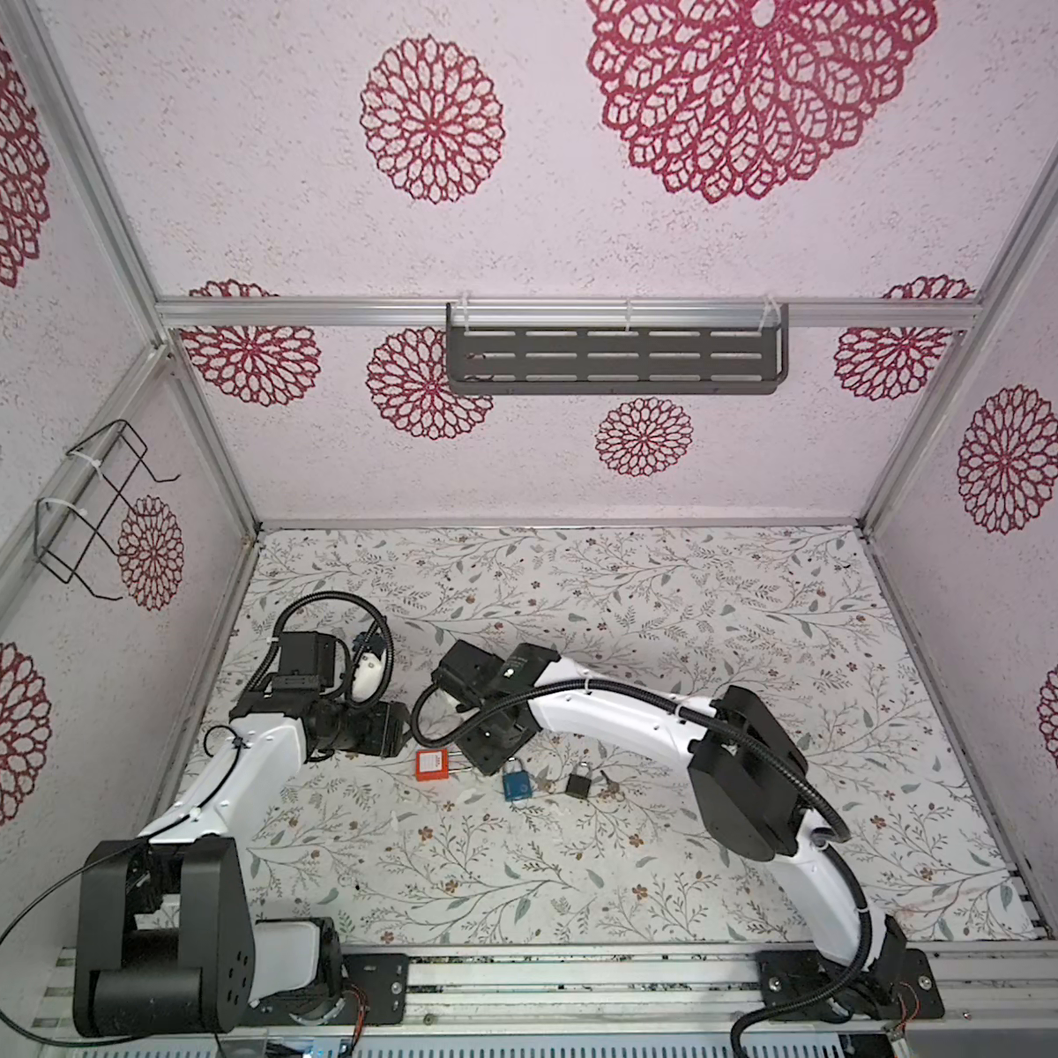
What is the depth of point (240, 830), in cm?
49.3
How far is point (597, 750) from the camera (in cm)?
95.1
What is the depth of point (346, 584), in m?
1.144
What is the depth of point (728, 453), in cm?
117.8
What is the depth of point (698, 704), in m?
0.570
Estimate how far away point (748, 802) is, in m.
0.531
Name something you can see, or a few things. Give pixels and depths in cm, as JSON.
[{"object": "black small padlock", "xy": [580, 787], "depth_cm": 91.5}]
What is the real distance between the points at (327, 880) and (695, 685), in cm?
58.9
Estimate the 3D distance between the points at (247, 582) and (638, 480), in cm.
73.3
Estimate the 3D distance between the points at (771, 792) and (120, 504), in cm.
81.4
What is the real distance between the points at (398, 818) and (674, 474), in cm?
75.7
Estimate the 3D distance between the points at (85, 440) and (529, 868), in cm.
77.3
